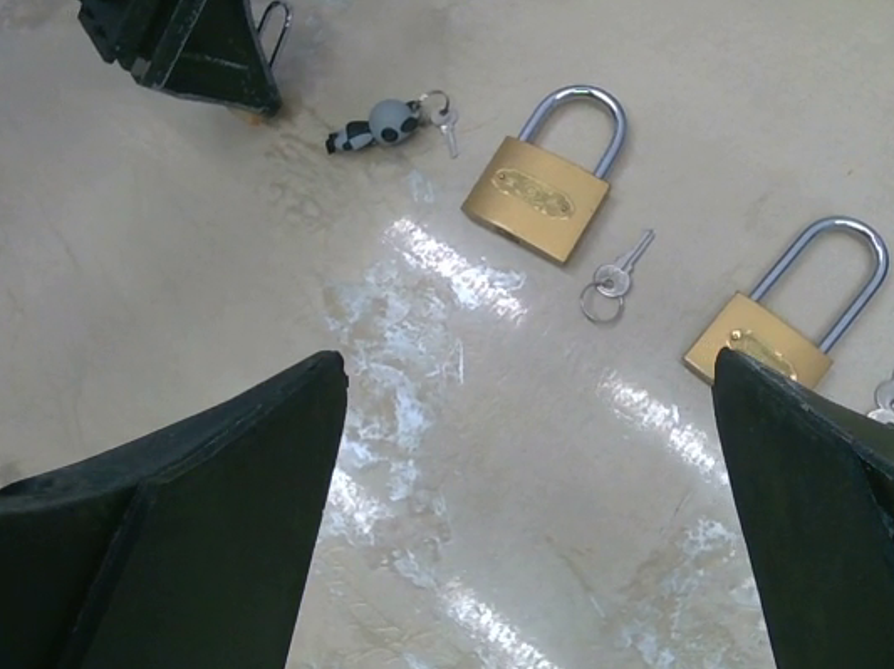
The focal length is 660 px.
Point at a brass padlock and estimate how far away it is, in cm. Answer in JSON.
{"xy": [532, 195], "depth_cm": 35.6}
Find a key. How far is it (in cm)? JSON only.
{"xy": [611, 275], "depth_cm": 35.4}
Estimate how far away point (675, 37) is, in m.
0.39
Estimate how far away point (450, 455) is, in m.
0.34
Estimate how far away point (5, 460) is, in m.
0.38
